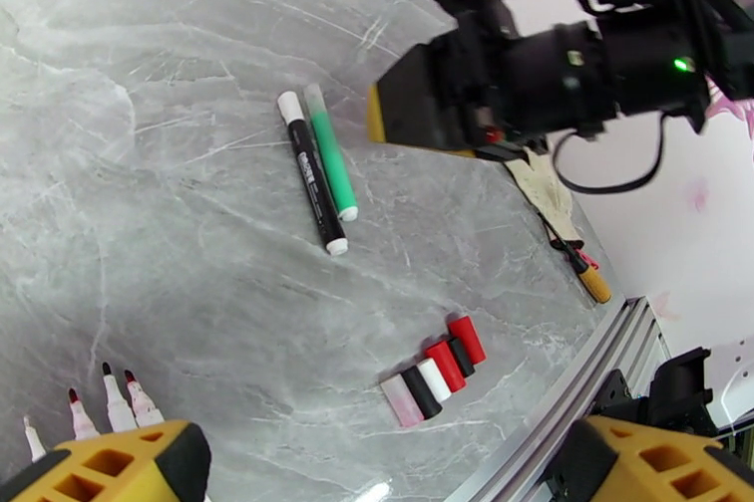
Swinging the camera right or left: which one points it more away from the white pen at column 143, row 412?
right
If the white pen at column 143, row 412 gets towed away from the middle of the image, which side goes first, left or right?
left
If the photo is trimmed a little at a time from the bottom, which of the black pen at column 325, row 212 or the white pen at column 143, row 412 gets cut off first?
the white pen
